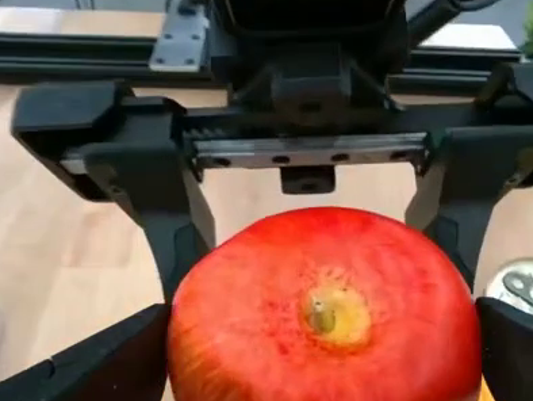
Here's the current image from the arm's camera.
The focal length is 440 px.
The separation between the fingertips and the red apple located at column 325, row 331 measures 22 millimeters.
